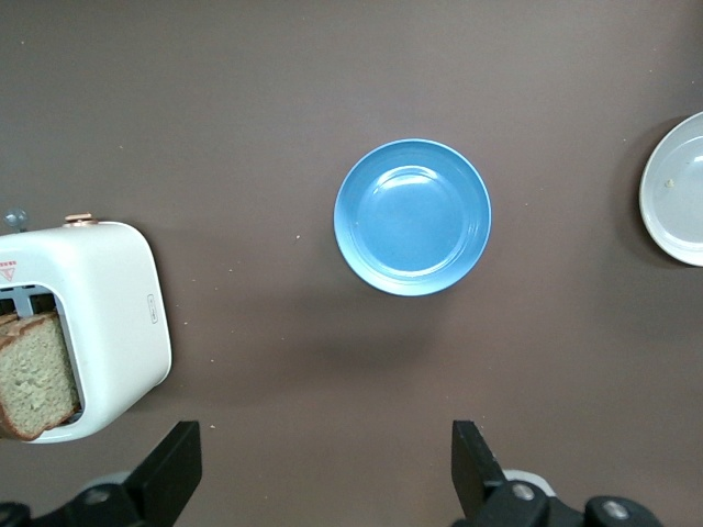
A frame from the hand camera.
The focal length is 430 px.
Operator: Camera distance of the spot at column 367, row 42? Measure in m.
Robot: 0.529m.
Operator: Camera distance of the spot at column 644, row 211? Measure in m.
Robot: 0.535m.
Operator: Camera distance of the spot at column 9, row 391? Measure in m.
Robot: 0.376m.
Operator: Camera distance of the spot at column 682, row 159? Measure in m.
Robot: 0.535m.
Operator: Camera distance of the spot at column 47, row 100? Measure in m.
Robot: 0.547m.
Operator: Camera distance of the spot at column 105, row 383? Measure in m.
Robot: 0.445m.
